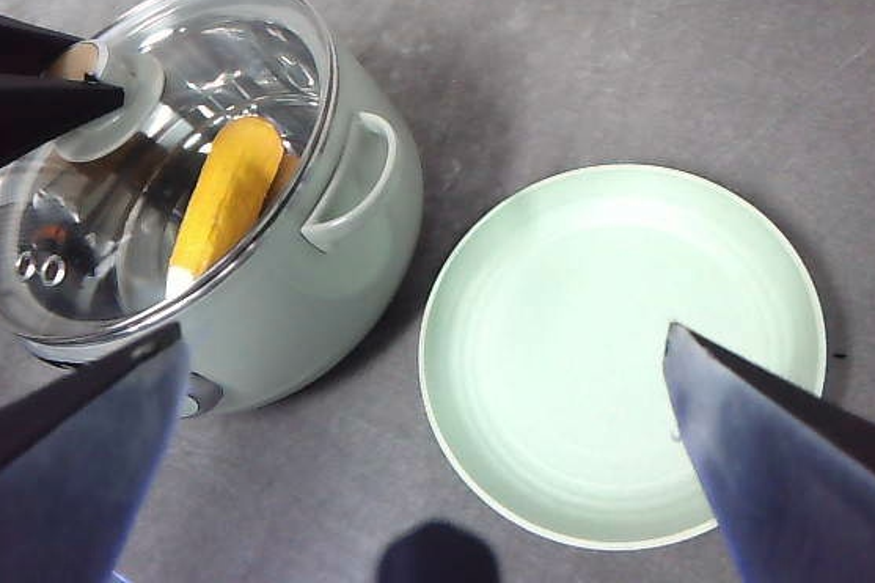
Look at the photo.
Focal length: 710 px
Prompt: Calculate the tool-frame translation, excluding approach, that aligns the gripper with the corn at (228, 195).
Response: left: 119 mm, down: 77 mm

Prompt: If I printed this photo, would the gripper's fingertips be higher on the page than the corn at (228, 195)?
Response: no

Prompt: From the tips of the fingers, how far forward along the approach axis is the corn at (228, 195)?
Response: approx. 283 mm

